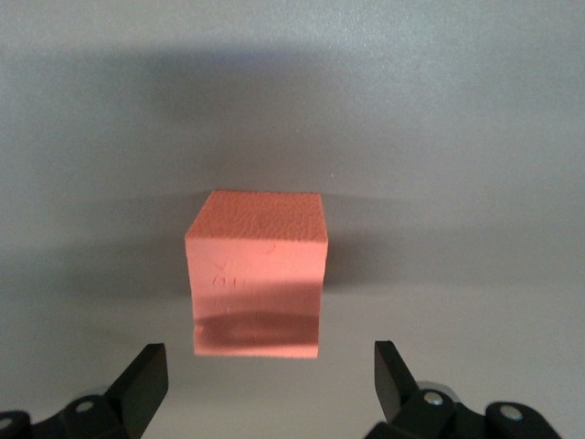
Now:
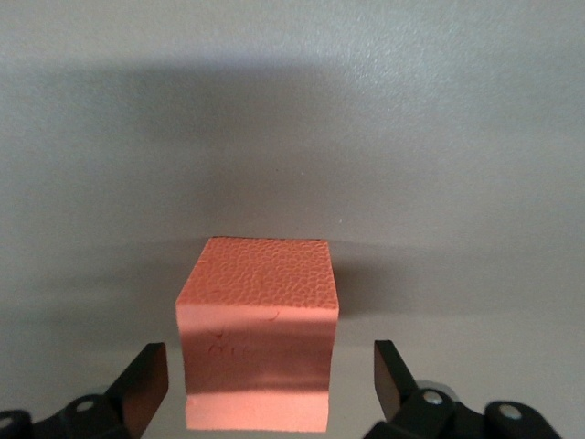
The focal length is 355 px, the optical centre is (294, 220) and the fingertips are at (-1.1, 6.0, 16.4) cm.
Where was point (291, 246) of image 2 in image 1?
[286, 197]
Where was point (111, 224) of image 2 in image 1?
[122, 178]
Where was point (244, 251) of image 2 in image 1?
[244, 201]
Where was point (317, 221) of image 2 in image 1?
[311, 176]
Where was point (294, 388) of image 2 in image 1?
[289, 317]
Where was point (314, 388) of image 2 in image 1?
[308, 320]
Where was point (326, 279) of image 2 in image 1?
[318, 221]
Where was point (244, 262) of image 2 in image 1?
[244, 208]
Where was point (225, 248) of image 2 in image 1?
[227, 198]
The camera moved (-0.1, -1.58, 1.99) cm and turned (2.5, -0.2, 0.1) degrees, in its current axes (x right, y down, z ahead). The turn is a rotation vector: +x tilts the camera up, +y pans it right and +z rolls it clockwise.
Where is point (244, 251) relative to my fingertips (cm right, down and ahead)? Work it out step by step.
Same point in image 1: (244, 201)
Lens distortion: small
Corrected for the turn = (244, 201) rotated by (-2.5, 0.2, -0.1) degrees = (245, 217)
Shift in y = 217 - 251 = -34 px
Pixels from centre = 217 - 220 = -3 px
Depth = (focal length * move down - pixels from centre * move ahead) / shift = (355 * (-1.58) - (-3) * 1.99) / (-34) = (-560.9 - (-5.97)) / (-34) = -554.93 / (-34) = 16.3 cm
Right of the camera = (x - centre x) * depth / focal length = (244 - 294) * 16.3 / 355 = -2.3 cm
Down from the camera = (y - centre y) * depth / focal length = (251 - 220) * 16.3 / 355 = 1.4 cm
Offset = (right, down, depth) - fingertips = (-2.3, 1.4, 16.3) - (-1.1, 6.0, 16.4) = (-1.2, -4.6, -0.1) cm
Between the fingers? no
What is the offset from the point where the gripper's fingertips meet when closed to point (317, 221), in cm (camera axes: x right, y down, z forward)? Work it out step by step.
Same point in image 1: (311, 176)
Lens distortion: small
Corrected for the turn = (311, 176) rotated by (-2.5, 0.2, -0.1) degrees = (312, 192)
Shift in y = 192 - 221 = -29 px
Pixels from centre = 192 - 220 = -28 px
Depth = (focal length * move down - pixels from centre * move ahead) / shift = (355 * (-1.58) - (-28) * 1.99) / (-29) = (-560.9 - (-55.72)) / (-29) = -505.18 / (-29) = 17.4 cm
Right of the camera = (x - centre x) * depth / focal length = (317 - 294) * 17.4 / 355 = 1.1 cm
Down from the camera = (y - centre y) * depth / focal length = (221 - 220) * 17.4 / 355 = 0.0 cm
Offset = (right, down, depth) - fingertips = (1.1, 0.0, 17.4) - (-1.1, 6.0, 16.4) = (2.2, -6.0, 1.0) cm
Between the fingers? no
